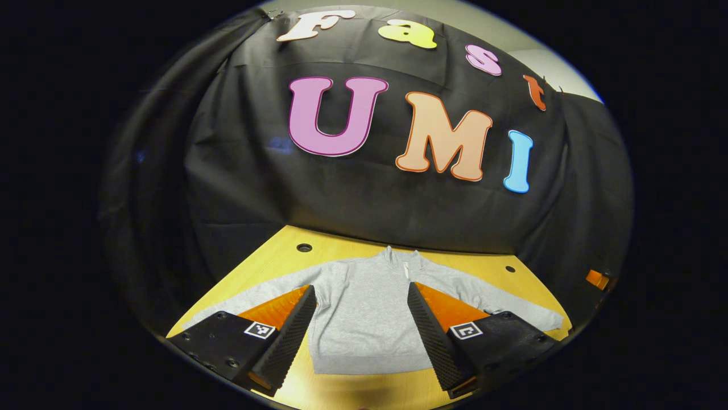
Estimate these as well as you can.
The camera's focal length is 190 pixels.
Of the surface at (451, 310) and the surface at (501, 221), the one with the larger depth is the surface at (501, 221).
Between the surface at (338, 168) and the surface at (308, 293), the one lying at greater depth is the surface at (338, 168).
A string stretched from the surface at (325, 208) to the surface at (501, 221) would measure 67.5 cm.
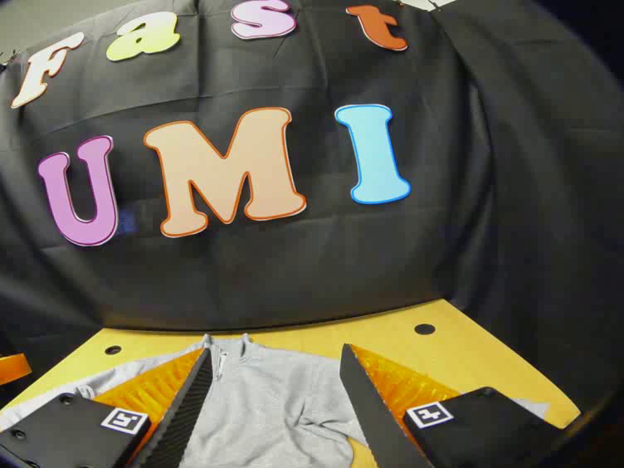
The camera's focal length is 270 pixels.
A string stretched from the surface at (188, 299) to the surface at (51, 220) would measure 50.1 cm.
